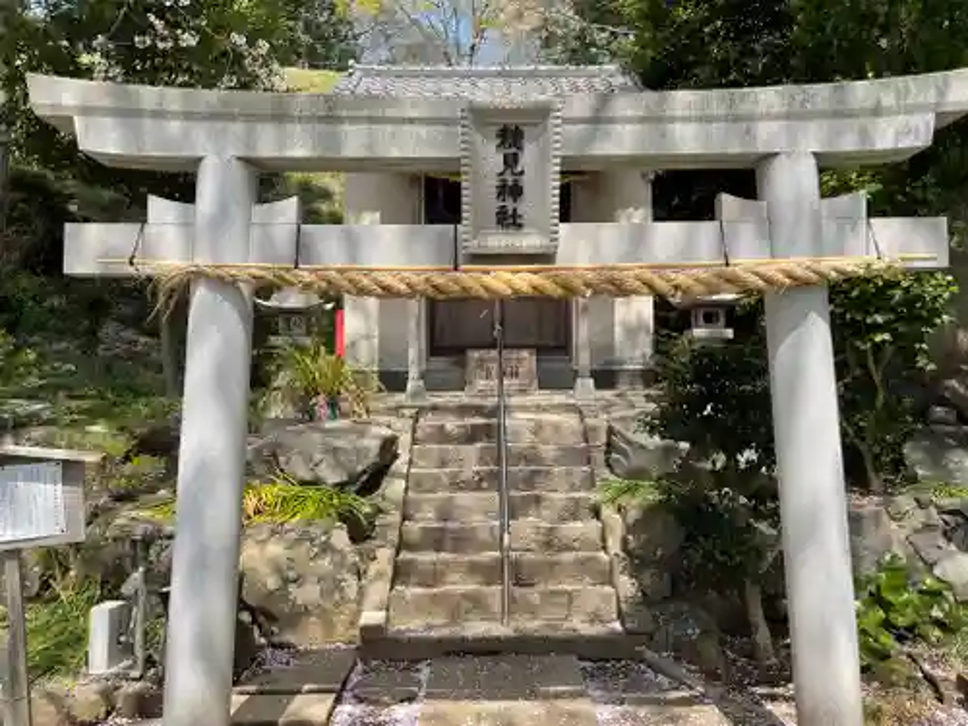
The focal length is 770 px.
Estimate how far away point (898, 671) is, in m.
5.68
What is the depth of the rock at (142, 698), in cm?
537.9
